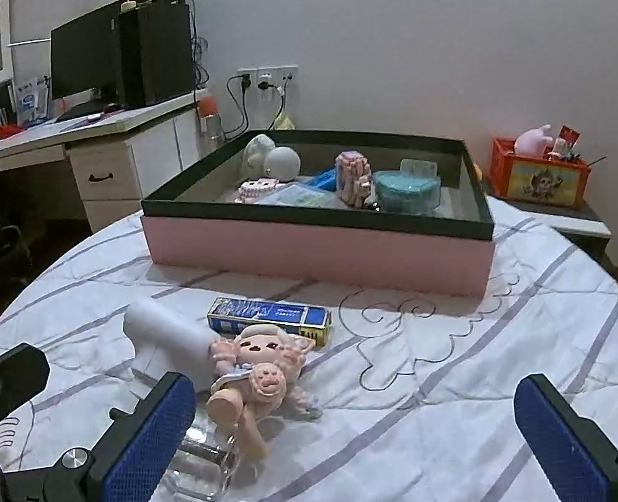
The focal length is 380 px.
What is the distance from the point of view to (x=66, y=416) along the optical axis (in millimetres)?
183

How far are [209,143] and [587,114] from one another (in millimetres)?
1462

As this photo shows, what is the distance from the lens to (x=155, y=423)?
84 mm

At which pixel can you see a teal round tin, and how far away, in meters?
[406,192], 0.344 meters

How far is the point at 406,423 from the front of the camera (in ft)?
0.58

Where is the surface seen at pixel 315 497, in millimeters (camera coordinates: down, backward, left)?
(110, -146, 0)

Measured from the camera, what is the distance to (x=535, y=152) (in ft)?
3.54

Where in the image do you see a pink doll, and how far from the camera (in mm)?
(261, 372), 155 mm

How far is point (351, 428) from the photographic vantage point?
0.18 m

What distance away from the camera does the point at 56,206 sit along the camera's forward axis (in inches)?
80.82

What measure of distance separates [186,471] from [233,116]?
149.0 centimetres

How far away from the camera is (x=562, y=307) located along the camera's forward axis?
9.26 inches

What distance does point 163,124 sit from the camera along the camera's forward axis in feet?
3.93

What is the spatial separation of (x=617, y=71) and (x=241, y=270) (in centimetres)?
151.9

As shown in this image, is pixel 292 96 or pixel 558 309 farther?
pixel 292 96

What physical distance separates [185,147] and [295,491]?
1365mm

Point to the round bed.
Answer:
(484,372)

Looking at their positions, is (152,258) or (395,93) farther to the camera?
(395,93)

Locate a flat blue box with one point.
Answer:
(270, 317)

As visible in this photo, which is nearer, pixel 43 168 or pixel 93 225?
pixel 93 225

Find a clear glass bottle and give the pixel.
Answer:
(202, 471)

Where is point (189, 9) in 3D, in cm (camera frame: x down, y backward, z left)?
(-97.4, -127.4, 51.0)
